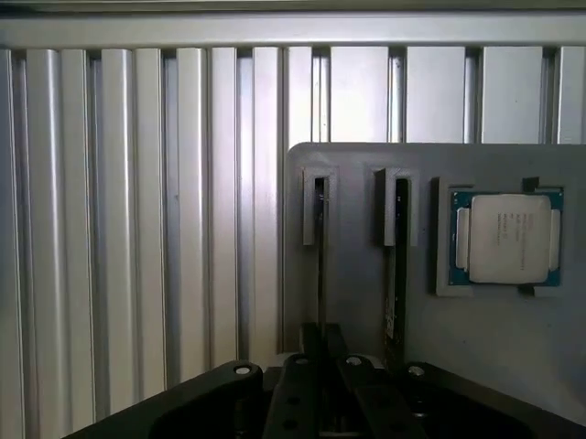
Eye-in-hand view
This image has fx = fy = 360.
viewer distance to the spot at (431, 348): 18.1 cm.
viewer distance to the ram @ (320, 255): 17.5 cm.
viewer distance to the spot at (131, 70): 18.9 cm.
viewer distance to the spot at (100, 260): 19.3 cm.
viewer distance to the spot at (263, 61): 18.6 cm.
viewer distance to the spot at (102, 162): 19.2 cm.
